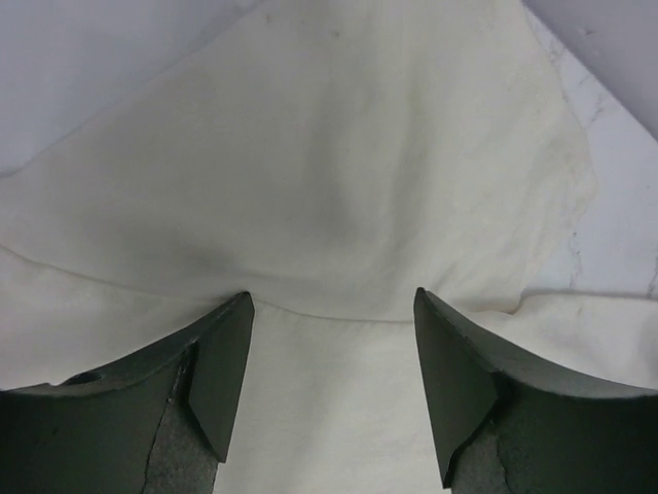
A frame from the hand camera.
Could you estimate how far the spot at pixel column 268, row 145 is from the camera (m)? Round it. 0.14 m
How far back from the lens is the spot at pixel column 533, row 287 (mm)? 222 mm
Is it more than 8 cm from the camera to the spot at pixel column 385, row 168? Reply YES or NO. YES
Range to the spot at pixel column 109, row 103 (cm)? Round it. 11 cm
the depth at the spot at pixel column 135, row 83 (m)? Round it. 0.11 m
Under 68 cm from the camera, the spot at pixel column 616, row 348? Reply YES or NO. YES
